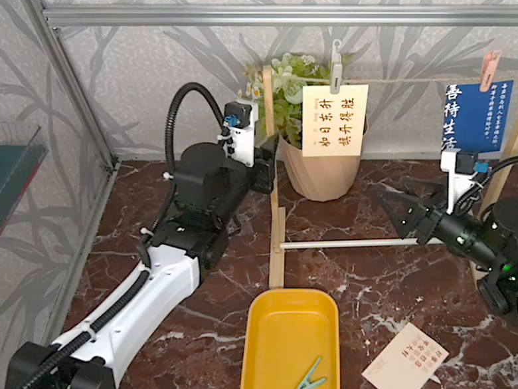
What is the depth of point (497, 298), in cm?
65.8
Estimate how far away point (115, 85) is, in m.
1.098
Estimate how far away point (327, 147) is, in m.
0.815
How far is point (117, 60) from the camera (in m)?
1.062
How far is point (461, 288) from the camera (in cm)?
99.7
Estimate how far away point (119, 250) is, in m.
1.054
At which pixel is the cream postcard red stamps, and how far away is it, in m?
(411, 358), 0.898 m
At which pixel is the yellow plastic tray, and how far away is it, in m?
(285, 333), 0.921 m
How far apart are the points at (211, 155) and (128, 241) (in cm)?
55.8
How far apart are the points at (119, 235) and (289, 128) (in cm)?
45.1
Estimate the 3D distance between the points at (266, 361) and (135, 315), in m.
0.443
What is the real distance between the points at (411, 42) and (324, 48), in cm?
18.5
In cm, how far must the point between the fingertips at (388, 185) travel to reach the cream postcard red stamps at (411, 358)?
34.4
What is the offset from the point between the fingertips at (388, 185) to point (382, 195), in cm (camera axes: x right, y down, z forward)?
-1.4, 1.6, -4.0
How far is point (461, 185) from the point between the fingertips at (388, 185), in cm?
11.9
